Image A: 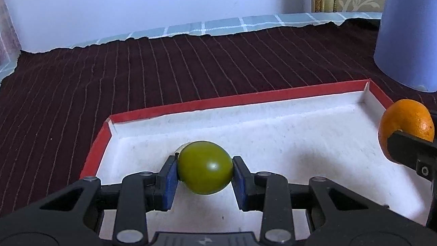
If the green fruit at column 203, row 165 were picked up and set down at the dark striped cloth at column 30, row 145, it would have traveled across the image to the left.
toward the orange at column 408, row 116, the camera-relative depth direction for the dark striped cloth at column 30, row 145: closer
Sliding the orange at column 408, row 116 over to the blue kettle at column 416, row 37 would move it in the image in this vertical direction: up.
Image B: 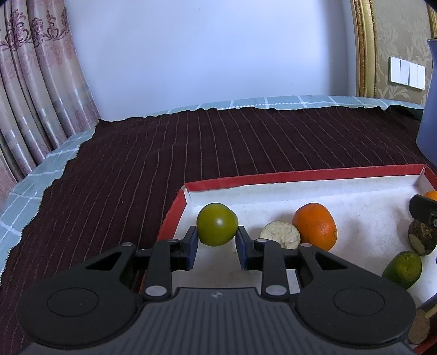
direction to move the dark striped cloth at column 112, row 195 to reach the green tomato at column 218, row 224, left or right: right
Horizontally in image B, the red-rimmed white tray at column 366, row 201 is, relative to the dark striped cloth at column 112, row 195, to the right.
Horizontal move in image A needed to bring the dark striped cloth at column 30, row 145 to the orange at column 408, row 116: right.
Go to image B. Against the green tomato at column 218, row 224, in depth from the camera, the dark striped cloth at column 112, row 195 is farther.
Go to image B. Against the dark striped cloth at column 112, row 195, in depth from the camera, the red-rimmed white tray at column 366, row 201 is closer.
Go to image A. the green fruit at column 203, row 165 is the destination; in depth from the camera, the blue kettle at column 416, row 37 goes closer
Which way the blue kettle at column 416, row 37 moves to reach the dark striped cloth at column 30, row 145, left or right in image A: left.
